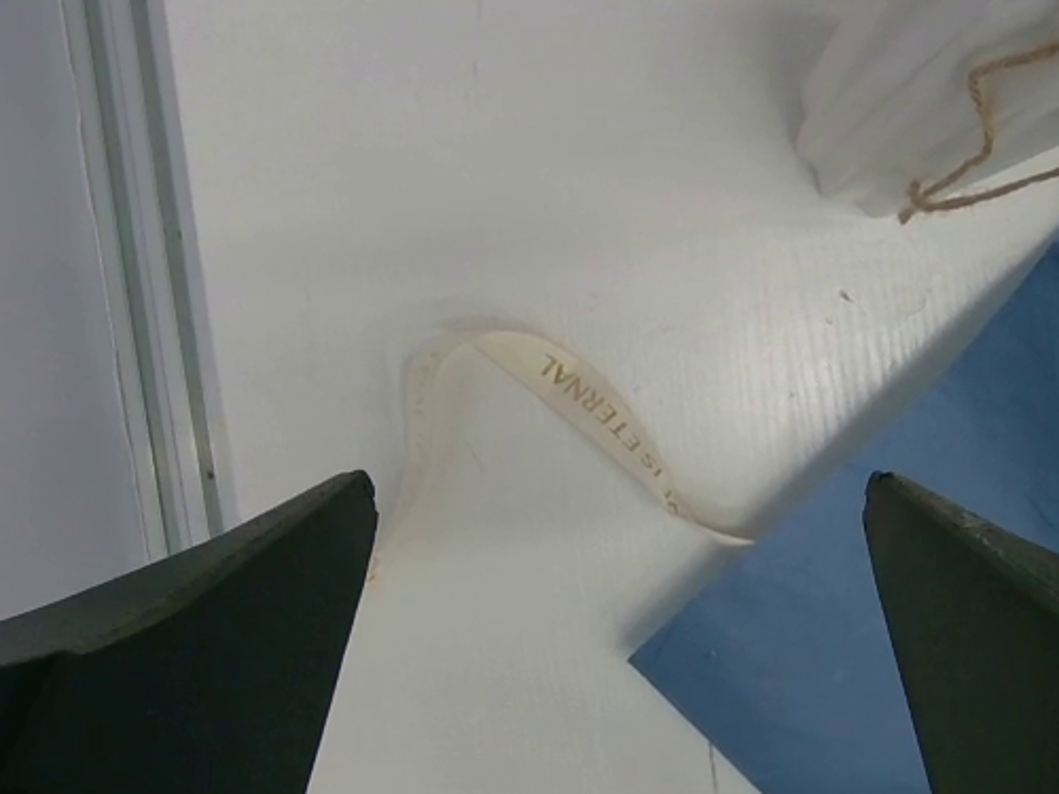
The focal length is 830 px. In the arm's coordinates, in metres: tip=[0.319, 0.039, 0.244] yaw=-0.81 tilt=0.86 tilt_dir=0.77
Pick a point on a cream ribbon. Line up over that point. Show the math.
Cream ribbon: pixel (570, 388)
Spot straight below the gripper: (623, 422)
Gap right in the picture ≈ -0.024 m
Gap up in the picture ≈ 0.016 m
Picture right, in the arm's axes = (cos(yaw), sin(yaw)) = (cos(-0.81), sin(-0.81)) = (0.689, -0.724)
Picture up, in the arm's axes = (-sin(yaw), cos(yaw)) = (0.724, 0.689)
Move = gap right × picture right + gap up × picture up = -0.024 × (0.689, -0.724) + 0.016 × (0.724, 0.689) = (-0.005, 0.028) m
Target = tip + move = (0.319, 0.039) + (-0.005, 0.028) = (0.314, 0.067) m
Length of the move = √((-0.005)² + 0.028²) = 0.028 m
Lined up before the move (within 0.02 m)? 0.028 ≥ 0.02, so no
